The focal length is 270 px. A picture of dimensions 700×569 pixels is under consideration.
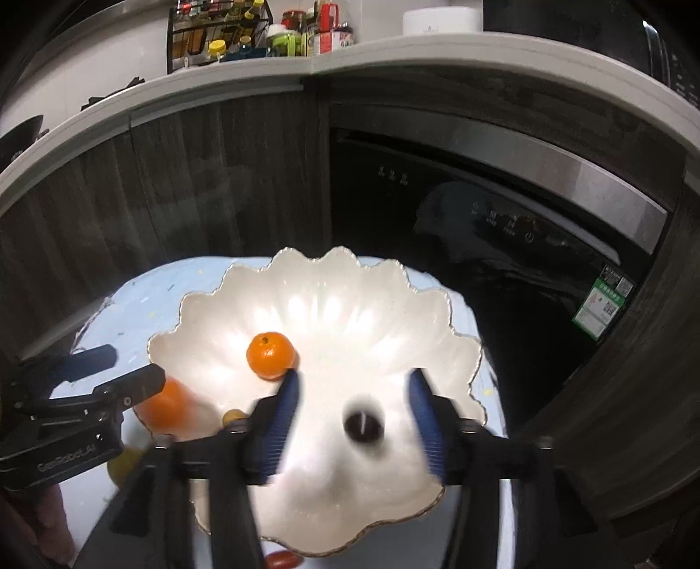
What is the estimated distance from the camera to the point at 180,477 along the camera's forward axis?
5.2cm

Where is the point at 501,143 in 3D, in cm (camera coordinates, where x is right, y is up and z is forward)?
(16.8, 17.9, 23.1)

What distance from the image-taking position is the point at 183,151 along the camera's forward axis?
373 mm

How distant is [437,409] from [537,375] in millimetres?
335

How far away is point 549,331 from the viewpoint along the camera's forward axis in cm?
27.6

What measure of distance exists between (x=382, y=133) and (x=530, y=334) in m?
0.377

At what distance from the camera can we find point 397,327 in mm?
257

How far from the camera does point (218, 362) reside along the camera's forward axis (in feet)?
0.810

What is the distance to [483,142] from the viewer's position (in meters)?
0.249

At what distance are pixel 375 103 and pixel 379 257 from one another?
30.0 centimetres

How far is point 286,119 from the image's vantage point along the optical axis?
1.492ft

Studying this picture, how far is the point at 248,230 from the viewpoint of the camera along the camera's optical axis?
564 millimetres

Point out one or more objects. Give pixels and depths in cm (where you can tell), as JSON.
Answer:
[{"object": "small red fruit", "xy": [282, 559]}, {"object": "blurred orange", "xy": [163, 405], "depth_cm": 14.8}, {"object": "white scalloped bowl", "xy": [333, 284], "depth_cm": 29.3}, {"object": "small yellowish fruit", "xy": [234, 416]}, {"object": "small orange", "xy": [271, 354], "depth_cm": 22.7}, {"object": "blurred dark plum", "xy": [362, 426]}]

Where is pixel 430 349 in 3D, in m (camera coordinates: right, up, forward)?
(0.069, -0.041, 0.227)

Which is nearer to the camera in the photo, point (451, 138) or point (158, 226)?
point (451, 138)

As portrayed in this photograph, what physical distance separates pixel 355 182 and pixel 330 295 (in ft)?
1.008

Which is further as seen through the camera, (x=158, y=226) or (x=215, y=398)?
(x=158, y=226)

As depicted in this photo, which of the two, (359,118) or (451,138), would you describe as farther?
(359,118)
